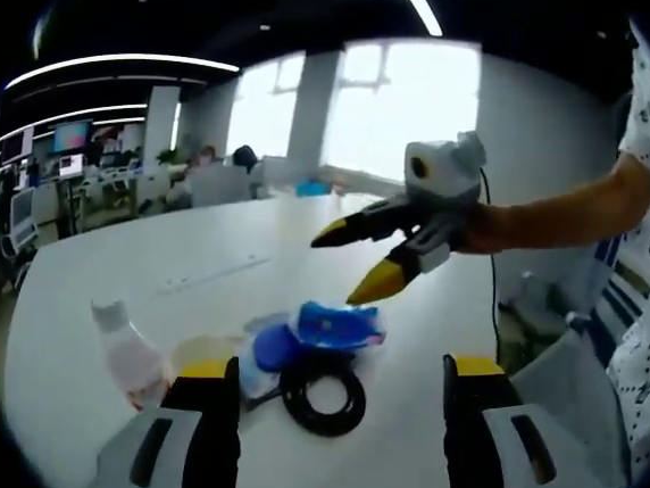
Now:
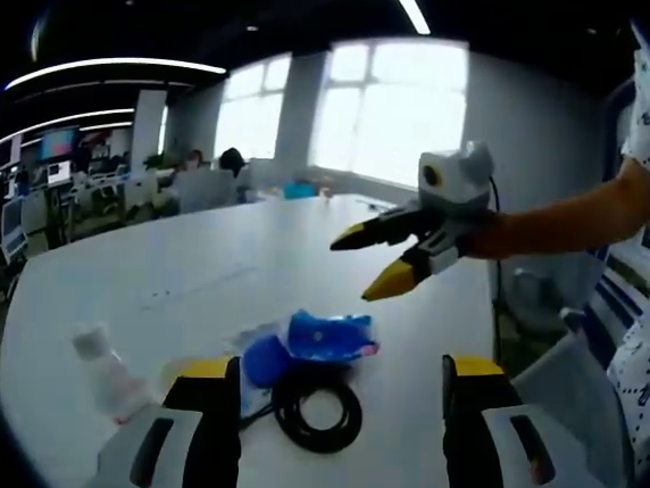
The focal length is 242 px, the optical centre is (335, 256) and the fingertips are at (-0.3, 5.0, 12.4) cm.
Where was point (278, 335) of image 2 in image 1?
[288, 322]
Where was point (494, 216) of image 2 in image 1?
[484, 210]
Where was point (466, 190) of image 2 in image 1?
[456, 183]
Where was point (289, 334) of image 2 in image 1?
[299, 322]
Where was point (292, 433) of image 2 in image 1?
[298, 416]
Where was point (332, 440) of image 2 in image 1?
[337, 424]
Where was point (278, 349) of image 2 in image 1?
[288, 336]
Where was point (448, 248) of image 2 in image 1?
[439, 245]
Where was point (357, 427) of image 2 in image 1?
[361, 412]
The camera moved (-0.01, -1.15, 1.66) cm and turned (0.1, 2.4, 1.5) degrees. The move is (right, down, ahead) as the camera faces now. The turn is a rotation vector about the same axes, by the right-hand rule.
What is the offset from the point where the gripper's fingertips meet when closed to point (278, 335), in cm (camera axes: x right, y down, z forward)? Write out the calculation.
In image 1: (288, 322)
Lens distortion: too large to triangulate
Depth by eye ≈ 35.9 cm
Right of the camera ≈ -8.8 cm
Down from the camera ≈ 12.3 cm
From the fingertips = (right, down, depth) - fingertips = (-8.8, 12.3, 35.9) - (-0.3, 5.0, 12.4) = (-8.5, 7.3, 23.5) cm
Would closing now pinch that exact spot? no
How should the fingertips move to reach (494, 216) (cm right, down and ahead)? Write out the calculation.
In image 1: (484, 210)
Lens distortion: too large to triangulate
Depth by eye ≈ 23.7 cm
Right of the camera ≈ 18.9 cm
Down from the camera ≈ -4.7 cm
From the fingertips = (right, down, depth) - fingertips = (18.9, -4.7, 23.7) - (-0.3, 5.0, 12.4) = (19.2, -9.7, 11.3) cm
Would closing now pinch that exact spot? no
